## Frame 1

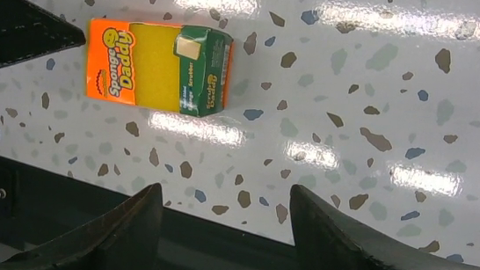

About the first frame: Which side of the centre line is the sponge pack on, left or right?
left

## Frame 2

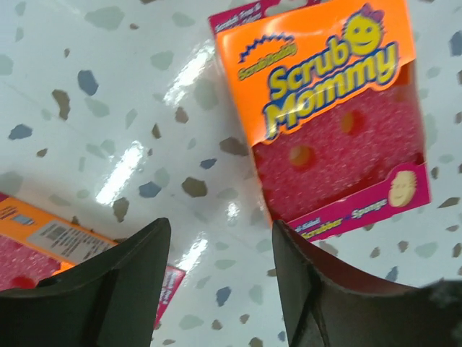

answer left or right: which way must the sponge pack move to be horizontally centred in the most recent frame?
left

